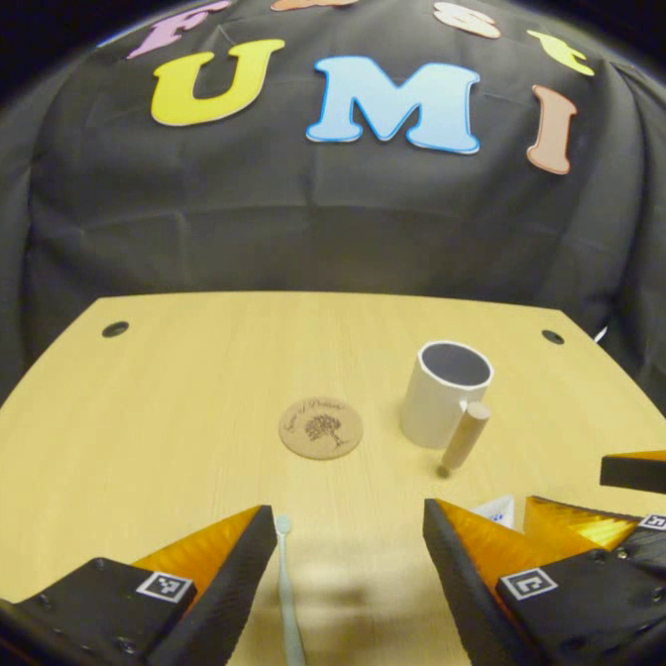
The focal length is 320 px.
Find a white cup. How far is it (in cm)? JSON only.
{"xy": [453, 373], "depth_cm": 38.2}
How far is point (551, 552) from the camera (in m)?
0.077
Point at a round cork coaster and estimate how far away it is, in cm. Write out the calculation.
Position in the image: (321, 424)
Edge pixels: (278, 428), (362, 428)
Size in the image = 362 - 278 = 84 px
Physical size: about 10.7 cm
Distance = focal length * physical size / size in the image = 320 * 10.7 / 84 = 40.8 cm
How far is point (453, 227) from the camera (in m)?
0.707
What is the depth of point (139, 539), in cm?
22.6
